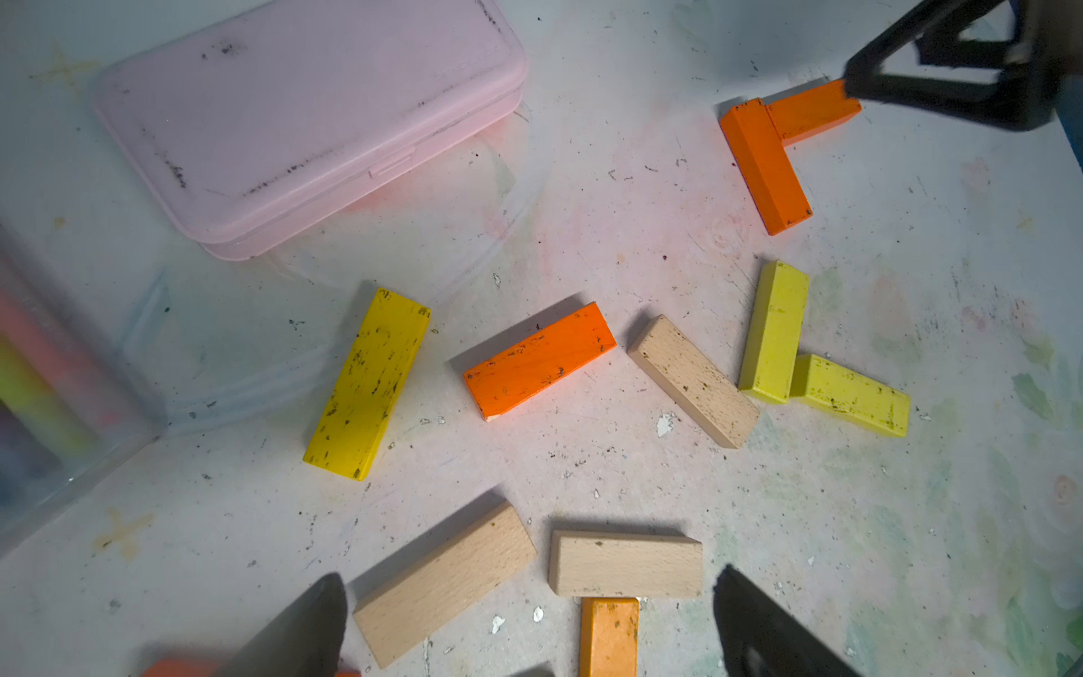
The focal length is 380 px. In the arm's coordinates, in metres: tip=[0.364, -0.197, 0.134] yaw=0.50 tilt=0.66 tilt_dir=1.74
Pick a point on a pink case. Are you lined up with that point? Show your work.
Pink case: pixel (310, 118)
Spot straight below the gripper: (477, 494)
Gap right in the picture ≈ -0.087 m
Gap up in the picture ≈ 0.173 m
Picture right, in the arm's axes = (cos(yaw), sin(yaw)) = (cos(0.50), sin(0.50)) = (0.878, 0.479)
Picture up, in the arm's axes = (-sin(yaw), cos(yaw)) = (-0.479, 0.878)
Move = gap right × picture right + gap up × picture up = -0.087 × (0.878, 0.479) + 0.173 × (-0.479, 0.878) = (-0.159, 0.110) m
New position = tip + move = (0.364, -0.197) + (-0.159, 0.110) = (0.205, -0.087) m
Distance to move = √((-0.159)² + 0.110²) = 0.193 m
Lined up (within 0.02 m)? 0.193 ≥ 0.02, so no
